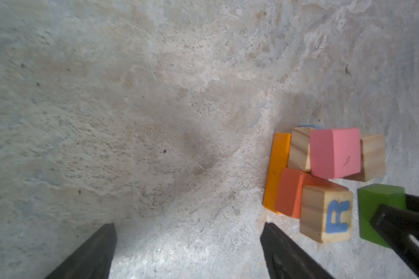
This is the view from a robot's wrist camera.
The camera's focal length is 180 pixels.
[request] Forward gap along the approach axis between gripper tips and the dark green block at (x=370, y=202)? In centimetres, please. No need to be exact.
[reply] Around 3 cm forward.
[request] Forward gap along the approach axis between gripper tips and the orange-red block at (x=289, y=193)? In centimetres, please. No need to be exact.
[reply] Around 3 cm forward.
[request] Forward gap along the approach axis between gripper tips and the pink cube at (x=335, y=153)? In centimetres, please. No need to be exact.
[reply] Around 3 cm forward.
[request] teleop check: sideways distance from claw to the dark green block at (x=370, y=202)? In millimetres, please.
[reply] Just about 133 mm right.
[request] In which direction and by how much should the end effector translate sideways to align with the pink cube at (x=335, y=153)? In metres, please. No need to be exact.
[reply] Something like 0.09 m right.
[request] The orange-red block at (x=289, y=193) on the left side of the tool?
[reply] No.
